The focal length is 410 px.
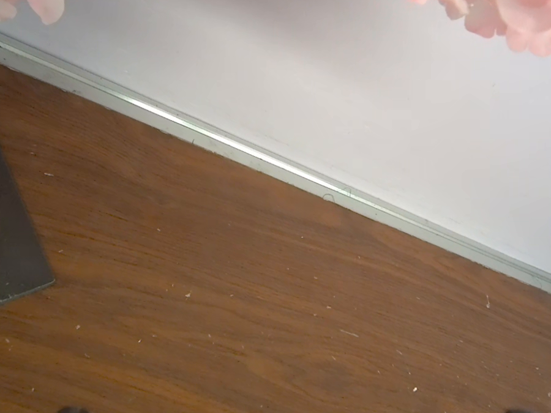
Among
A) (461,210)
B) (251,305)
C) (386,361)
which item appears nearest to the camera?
(251,305)

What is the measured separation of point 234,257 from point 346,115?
0.631 ft

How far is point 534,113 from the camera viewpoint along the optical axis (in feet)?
1.38

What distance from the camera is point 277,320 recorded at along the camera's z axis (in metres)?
0.41

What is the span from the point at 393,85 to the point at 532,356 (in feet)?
1.25

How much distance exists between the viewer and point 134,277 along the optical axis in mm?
371

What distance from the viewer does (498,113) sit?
0.43 metres

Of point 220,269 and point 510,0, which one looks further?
point 220,269

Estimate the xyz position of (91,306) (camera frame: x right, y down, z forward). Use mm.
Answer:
(-147, 74, 345)

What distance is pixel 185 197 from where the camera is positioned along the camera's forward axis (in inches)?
16.98

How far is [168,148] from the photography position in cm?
45.2

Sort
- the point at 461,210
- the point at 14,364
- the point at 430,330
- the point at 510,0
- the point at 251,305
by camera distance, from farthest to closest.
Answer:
the point at 461,210, the point at 430,330, the point at 251,305, the point at 14,364, the point at 510,0

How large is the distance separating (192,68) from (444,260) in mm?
393

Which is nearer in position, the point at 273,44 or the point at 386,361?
the point at 273,44

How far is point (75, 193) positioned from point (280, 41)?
0.24 meters

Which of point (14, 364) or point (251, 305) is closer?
point (14, 364)

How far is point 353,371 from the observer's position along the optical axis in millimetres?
414

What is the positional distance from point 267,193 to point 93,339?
226 millimetres

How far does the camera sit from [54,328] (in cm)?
32.8

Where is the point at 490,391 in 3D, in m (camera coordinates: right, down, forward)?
(0.245, 0.195, 0.473)

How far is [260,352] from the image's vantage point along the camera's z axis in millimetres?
385

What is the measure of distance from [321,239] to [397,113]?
0.522 ft

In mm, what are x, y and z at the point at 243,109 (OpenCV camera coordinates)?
(-36, -105, 469)
